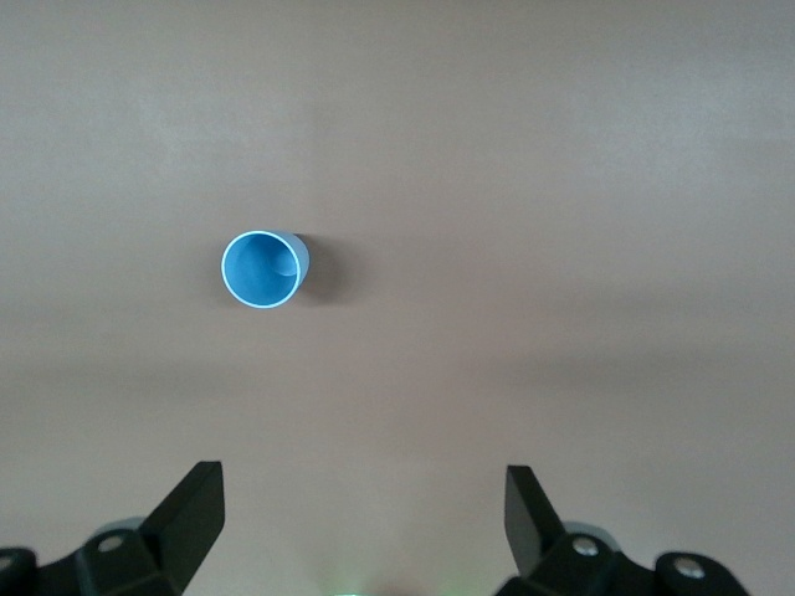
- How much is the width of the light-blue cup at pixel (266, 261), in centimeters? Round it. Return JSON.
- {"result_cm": 9}
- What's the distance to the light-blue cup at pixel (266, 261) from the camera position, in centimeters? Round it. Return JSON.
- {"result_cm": 57}
